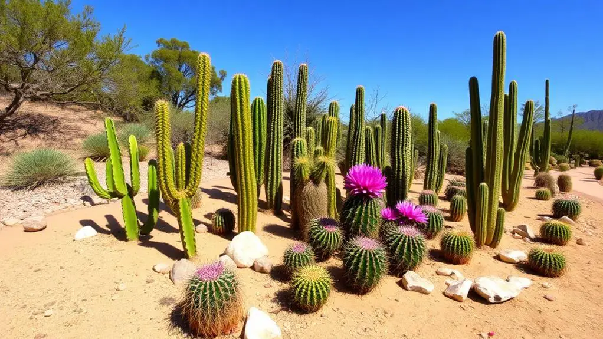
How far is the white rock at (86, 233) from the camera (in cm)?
475.0
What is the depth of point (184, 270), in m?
3.69
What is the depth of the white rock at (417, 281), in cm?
371.7
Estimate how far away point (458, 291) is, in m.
3.60
